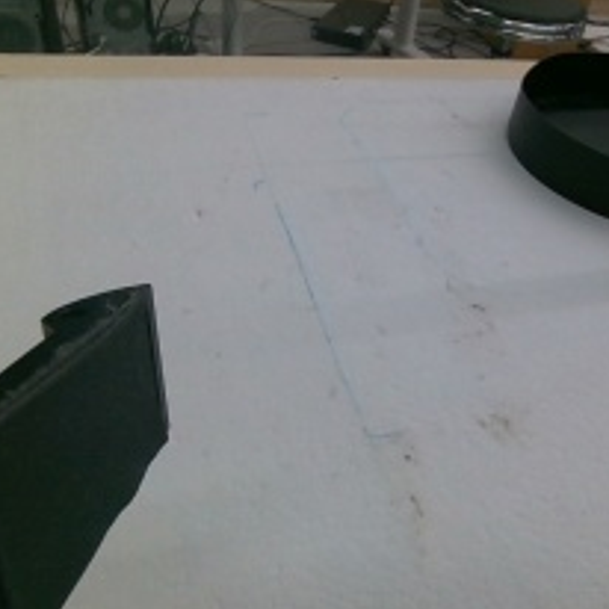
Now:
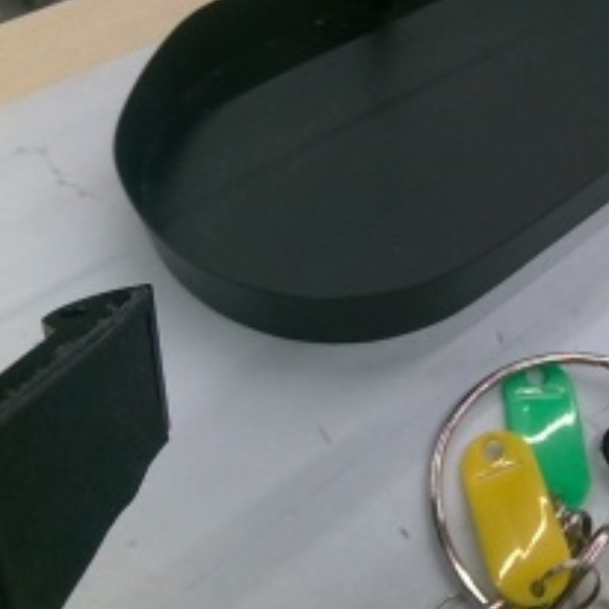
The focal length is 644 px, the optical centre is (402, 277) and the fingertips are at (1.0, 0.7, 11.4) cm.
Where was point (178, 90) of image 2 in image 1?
[536, 97]
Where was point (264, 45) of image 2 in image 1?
[582, 95]
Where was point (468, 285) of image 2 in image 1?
out of view
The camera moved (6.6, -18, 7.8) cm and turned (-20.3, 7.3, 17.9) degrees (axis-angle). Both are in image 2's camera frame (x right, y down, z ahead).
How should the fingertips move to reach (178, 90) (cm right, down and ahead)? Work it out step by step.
Same point in image 1: (536, 97)
Lens distortion: small
Corrected for the turn = (536, 97) rotated by (20.3, -7.3, -17.9) degrees = (358, -209)
Parallax in y = -209 − 90 = -299 px
Pixels from centre = -209 − 277 = -486 px
Depth = (focal length × move down − pixels from centre × move ahead) / parallax = (644 × (-18) − (-486) × 7.8) / (-299) = (-11592 − (-3790.8)) / (-299) = -7801.2 / (-299) = 26.1 cm
Right of the camera = (x − centre x) × depth / focal length = (178 − 402) × 26.1 / 644 = -9.1 cm
Down from the camera = (y − centre y) × depth / focal length = (90 − 277) × 26.1 / 644 = -7.6 cm
Offset = (right, down, depth) − fingertips = (-9.1, -7.6, 26.1) − (1.0, 0.7, 11.4) = (-10.1, -8.3, 14.7) cm
Is that point where the fingertips would close? no
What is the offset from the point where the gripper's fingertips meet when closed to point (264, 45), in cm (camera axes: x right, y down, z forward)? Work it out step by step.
Same point in image 1: (582, 95)
Lens distortion: small
Corrected for the turn = (582, 95) rotated by (20.3, -7.3, -17.9) degrees = (409, -226)
Parallax in y = -226 − 45 = -271 px
Pixels from centre = -226 − 277 = -503 px
Depth = (focal length × move down − pixels from centre × move ahead) / parallax = (644 × (-18) − (-503) × 7.8) / (-271) = (-11592 − (-3923.4)) / (-271) = -7668.6 / (-271) = 28.3 cm
Right of the camera = (x − centre x) × depth / focal length = (264 − 402) × 28.3 / 644 = -6.1 cm
Down from the camera = (y − centre y) × depth / focal length = (45 − 277) × 28.3 / 644 = -10.2 cm
Offset = (right, down, depth) − fingertips = (-6.1, -10.2, 28.3) − (1.0, 0.7, 11.4) = (-7.1, -10.9, 16.9) cm
Is that point where the fingertips would close? no
